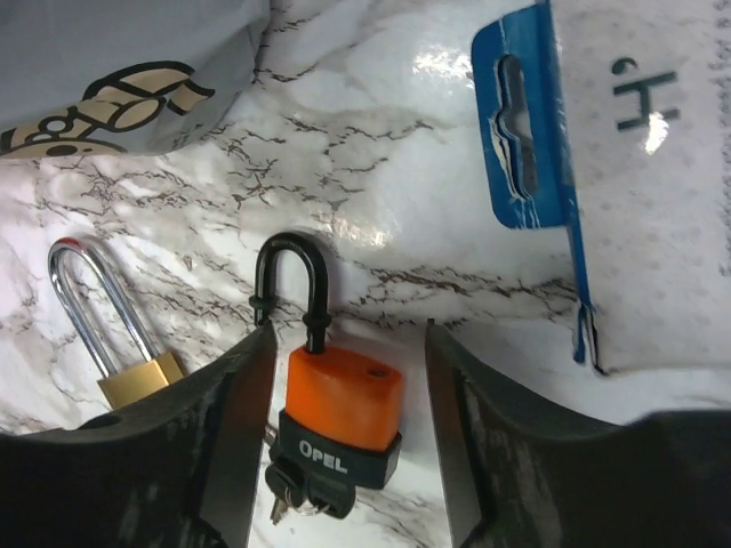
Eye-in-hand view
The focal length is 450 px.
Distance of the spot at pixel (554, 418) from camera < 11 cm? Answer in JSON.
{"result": true}

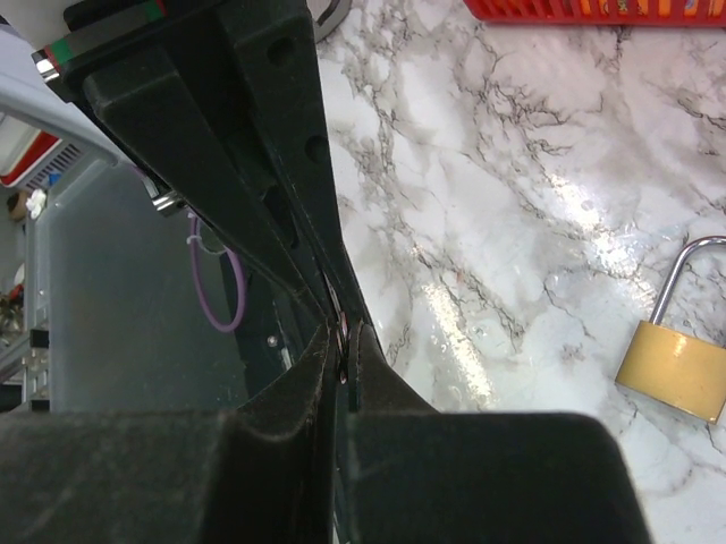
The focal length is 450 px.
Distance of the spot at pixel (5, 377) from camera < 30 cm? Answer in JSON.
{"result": false}

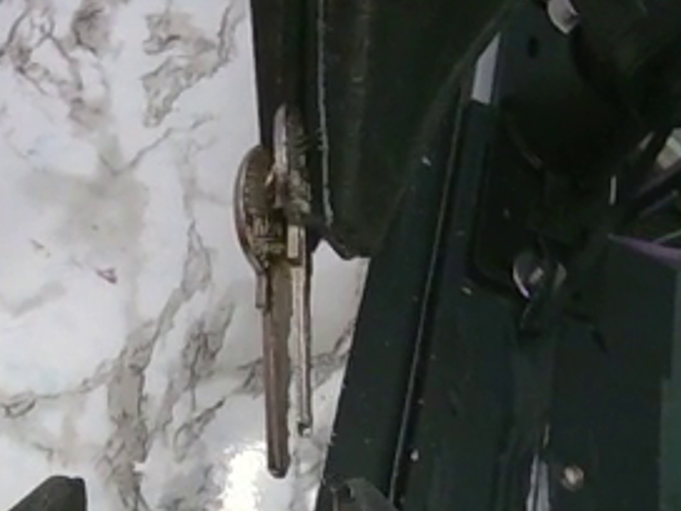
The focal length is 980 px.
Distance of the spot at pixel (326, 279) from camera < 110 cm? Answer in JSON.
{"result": true}

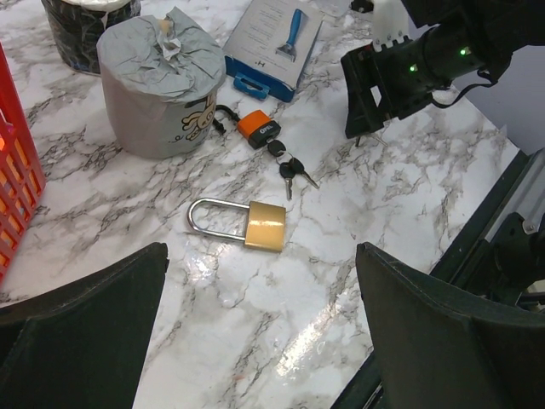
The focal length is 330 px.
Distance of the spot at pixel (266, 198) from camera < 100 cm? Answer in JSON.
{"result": true}

